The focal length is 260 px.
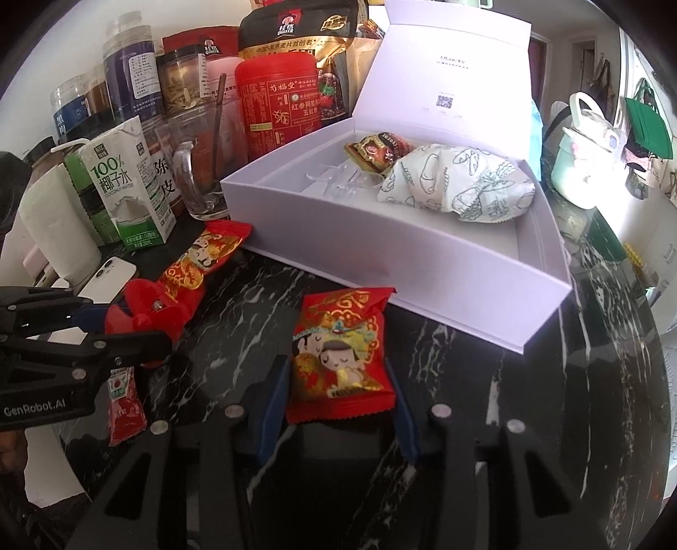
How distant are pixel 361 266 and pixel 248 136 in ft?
0.79

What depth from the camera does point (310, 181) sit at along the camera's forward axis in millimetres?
252

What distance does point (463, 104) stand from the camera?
0.735ft

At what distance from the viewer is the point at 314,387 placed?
105 millimetres

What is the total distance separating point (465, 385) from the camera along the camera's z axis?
12.0cm

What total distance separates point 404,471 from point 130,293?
175mm

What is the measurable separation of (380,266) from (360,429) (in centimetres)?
8.6

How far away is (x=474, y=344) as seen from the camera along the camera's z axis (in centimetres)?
13.6

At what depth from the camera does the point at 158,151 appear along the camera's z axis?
186mm

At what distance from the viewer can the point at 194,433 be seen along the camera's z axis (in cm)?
6.7

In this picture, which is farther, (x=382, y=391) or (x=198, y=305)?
(x=198, y=305)

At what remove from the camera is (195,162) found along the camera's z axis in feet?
0.55

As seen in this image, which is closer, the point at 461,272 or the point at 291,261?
the point at 461,272

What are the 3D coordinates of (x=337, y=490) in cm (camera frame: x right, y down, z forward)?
(0.1, 8.7, 9.1)

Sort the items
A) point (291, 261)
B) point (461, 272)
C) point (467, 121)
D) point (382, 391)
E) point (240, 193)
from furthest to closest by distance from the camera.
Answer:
1. point (467, 121)
2. point (291, 261)
3. point (240, 193)
4. point (461, 272)
5. point (382, 391)

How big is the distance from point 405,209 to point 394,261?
10.9 centimetres

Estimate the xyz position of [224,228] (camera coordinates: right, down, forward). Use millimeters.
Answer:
(-84, -49, 182)

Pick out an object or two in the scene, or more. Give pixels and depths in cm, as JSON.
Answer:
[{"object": "open white box", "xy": [381, 262], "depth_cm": 14.0}]
